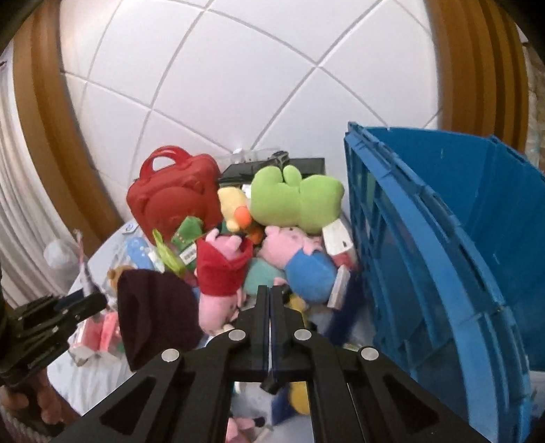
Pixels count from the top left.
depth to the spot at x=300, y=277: 40 centimeters
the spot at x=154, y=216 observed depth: 56 centimeters
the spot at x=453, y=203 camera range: 41 centimeters
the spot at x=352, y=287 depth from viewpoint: 40 centimeters
